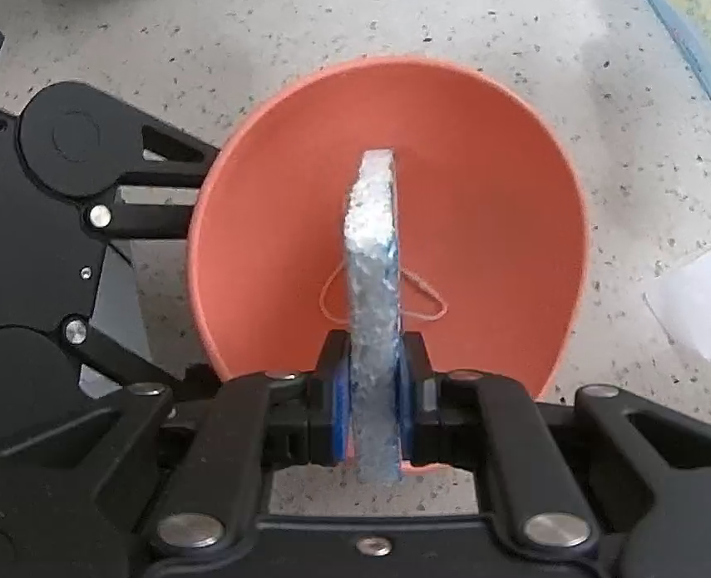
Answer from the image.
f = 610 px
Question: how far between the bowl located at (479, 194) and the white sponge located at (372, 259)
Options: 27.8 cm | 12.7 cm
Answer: 12.7 cm

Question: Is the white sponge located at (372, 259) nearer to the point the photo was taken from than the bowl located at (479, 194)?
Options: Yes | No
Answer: Yes

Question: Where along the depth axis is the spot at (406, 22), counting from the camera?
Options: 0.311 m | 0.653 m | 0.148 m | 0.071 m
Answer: 0.311 m

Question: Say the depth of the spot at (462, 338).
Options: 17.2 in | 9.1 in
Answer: 9.1 in

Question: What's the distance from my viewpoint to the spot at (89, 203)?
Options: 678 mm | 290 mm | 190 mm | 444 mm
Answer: 190 mm

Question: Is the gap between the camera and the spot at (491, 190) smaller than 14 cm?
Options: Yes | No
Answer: No

